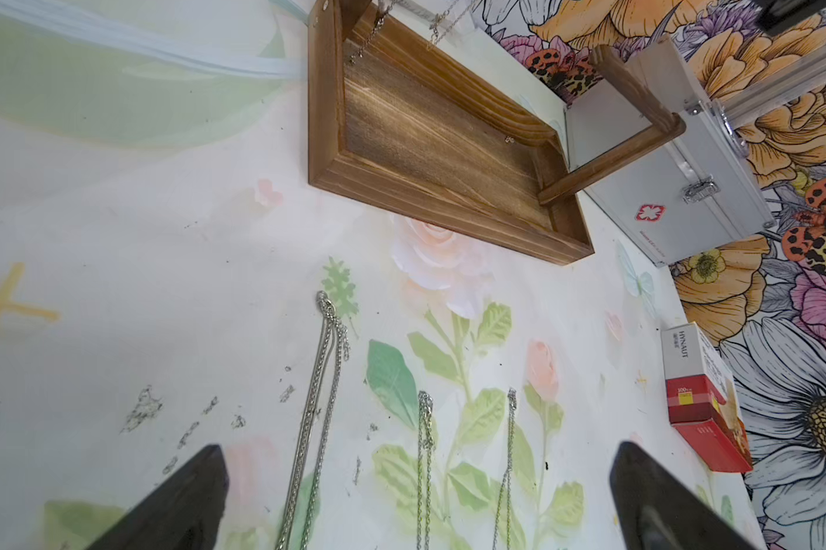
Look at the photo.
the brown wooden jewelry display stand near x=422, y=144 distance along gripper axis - 27.9 cm
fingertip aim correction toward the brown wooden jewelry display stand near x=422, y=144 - left by 0.1 cm, then up by 0.8 cm
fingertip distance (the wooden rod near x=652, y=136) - 37.5 cm
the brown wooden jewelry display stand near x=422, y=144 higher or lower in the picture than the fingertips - higher
